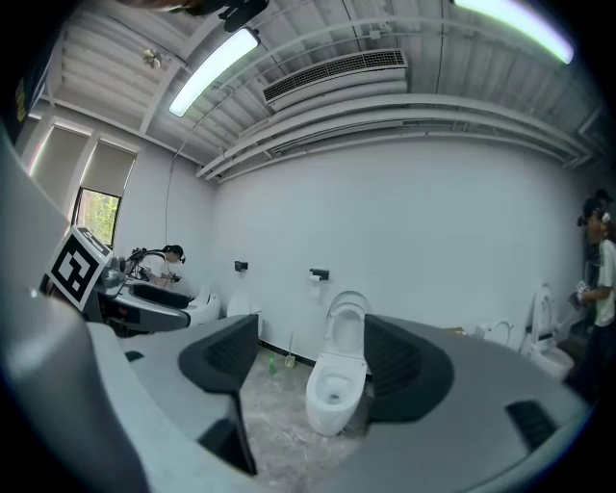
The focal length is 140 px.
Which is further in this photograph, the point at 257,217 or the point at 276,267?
the point at 257,217

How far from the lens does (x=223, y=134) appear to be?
1.571 m

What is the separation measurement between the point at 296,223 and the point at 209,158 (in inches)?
78.36

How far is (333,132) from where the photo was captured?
133.1cm

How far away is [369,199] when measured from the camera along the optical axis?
1261 millimetres

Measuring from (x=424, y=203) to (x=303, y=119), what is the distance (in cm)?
131.8

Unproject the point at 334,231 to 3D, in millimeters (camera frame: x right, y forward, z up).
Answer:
(255, 1375, 116)

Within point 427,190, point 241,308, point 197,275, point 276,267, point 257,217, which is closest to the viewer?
point 427,190

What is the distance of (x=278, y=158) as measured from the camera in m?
1.684

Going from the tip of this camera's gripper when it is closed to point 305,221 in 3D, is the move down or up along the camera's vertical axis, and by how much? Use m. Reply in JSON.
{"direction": "up", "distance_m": 0.283}

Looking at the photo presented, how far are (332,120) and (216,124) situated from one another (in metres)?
1.490

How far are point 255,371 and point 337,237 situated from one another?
1.575 m

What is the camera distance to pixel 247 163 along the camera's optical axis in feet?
6.745

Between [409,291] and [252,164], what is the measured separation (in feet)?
8.207

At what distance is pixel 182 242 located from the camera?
186.6cm

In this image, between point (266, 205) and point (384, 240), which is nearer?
point (384, 240)

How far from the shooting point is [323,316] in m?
1.324

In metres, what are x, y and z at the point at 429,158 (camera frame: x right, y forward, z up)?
(1.172, 1.029, 0.821)

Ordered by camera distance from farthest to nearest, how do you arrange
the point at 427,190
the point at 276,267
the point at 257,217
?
the point at 257,217, the point at 276,267, the point at 427,190

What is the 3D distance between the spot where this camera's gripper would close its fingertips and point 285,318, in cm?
161.5

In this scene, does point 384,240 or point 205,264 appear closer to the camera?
point 384,240

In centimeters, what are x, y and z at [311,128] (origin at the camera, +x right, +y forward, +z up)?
(3.4, 120.4, 113.0)

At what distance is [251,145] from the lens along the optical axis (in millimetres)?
1570

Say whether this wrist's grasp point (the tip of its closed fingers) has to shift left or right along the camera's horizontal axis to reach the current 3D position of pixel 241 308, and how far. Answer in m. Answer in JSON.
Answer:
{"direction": "left", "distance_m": 0.689}

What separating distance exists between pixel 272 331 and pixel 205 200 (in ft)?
7.932

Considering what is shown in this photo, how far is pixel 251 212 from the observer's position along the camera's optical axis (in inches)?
74.52

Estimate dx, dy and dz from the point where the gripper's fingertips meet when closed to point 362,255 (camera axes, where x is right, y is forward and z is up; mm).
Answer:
(492, 1135, -54)
